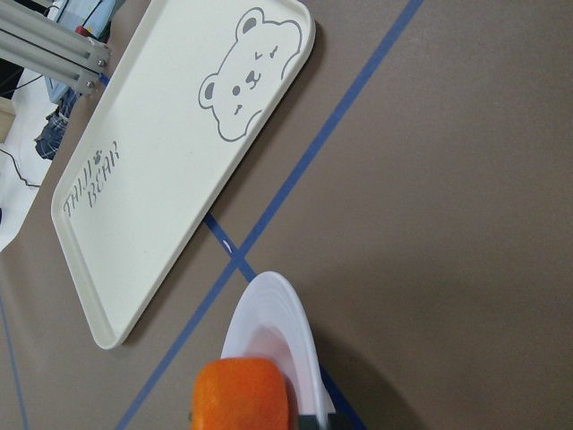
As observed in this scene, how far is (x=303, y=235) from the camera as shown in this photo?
0.983 feet

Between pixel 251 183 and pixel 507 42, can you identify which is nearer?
pixel 507 42

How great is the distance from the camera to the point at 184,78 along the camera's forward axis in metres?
0.429

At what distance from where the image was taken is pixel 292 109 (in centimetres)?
32.9

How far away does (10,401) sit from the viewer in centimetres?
55.2

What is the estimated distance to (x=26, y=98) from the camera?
42.32 inches

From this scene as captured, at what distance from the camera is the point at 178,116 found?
0.423m

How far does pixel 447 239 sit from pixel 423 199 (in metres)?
0.028

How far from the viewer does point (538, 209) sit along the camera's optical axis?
0.690ft

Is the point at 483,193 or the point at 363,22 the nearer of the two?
the point at 483,193

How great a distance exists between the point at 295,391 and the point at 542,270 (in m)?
0.135

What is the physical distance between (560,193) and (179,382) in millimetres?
314

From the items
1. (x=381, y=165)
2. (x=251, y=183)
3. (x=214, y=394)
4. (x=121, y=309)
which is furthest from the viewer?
(x=121, y=309)

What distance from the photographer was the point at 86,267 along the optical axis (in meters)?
0.488

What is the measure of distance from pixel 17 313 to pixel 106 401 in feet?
0.899

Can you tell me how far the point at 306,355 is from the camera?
0.163 metres

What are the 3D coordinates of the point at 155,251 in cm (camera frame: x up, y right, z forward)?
(-3.7, -13.0, 40.6)

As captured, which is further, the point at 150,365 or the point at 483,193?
the point at 150,365

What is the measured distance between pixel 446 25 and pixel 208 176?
22.4cm

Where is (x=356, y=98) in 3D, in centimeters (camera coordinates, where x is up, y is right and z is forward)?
(8.1, 4.9, 29.2)

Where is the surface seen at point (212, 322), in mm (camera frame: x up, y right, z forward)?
(-90, -62, 342)

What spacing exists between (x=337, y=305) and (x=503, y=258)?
0.343ft

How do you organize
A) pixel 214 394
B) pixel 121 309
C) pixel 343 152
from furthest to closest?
pixel 121 309, pixel 343 152, pixel 214 394
